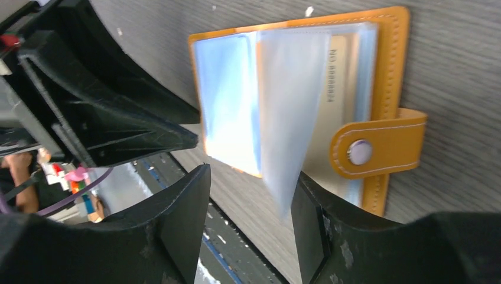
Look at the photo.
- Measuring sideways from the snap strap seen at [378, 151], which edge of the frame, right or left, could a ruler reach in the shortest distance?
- right
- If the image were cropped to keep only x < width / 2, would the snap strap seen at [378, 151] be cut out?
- yes
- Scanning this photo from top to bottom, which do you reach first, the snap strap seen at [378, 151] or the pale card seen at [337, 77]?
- the pale card
